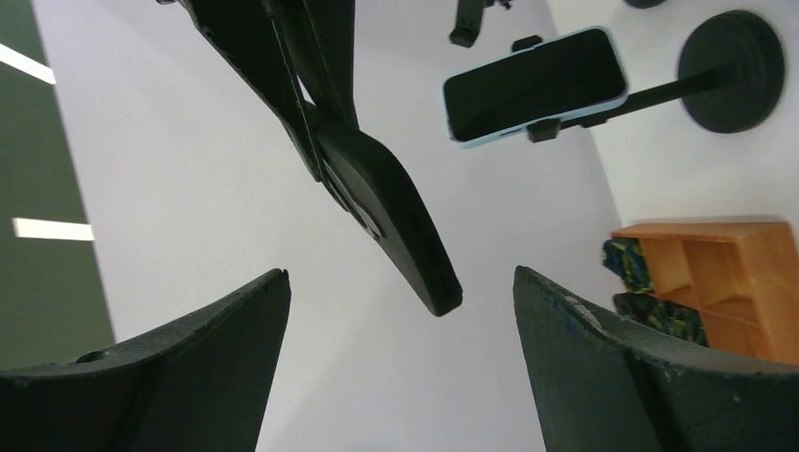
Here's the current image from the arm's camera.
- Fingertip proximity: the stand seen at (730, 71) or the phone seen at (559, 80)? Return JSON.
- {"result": "phone"}
